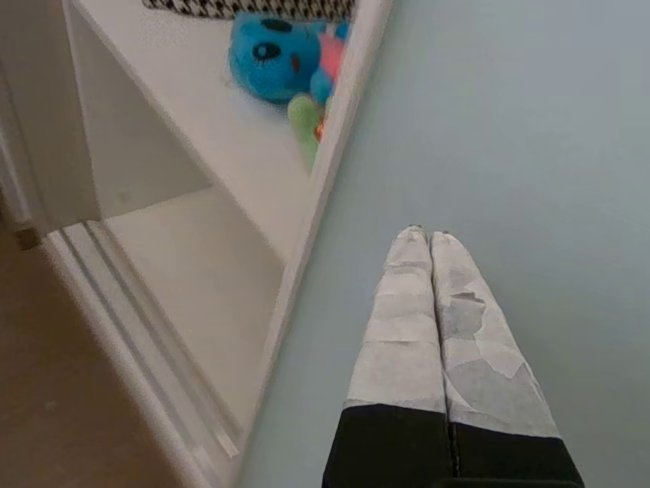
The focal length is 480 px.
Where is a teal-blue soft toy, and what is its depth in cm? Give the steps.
Location: (274, 46)
Opposite edges: (228, 51), (318, 65)
Size in the image = sqrt((318 - 228)**2 + (65 - 51)**2) = 91 px
Actual size ~ 10.7 cm
Depth = focal length * actual size / size in the image = 480 * 10.7 / 91 = 56.4 cm
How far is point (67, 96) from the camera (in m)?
0.767
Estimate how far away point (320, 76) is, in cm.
59.0
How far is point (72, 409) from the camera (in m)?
0.836
